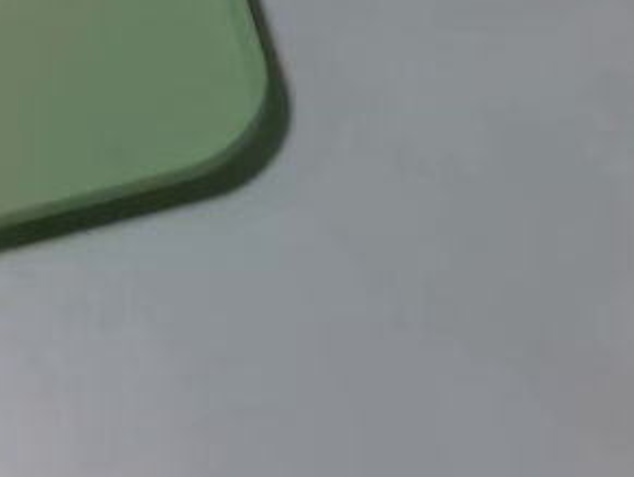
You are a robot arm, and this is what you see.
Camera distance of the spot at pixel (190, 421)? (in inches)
Roughly 14.3 inches from the viewpoint.

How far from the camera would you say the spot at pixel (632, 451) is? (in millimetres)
The spot at pixel (632, 451) sits about 357 millimetres away.

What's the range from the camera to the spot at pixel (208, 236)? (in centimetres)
Maybe 39.0 centimetres.

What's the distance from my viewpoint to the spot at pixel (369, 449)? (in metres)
I'd estimate 0.360 metres.

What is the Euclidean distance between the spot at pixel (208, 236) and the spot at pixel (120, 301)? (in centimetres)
My estimate is 3.2 centimetres.

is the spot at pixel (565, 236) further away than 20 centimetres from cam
yes

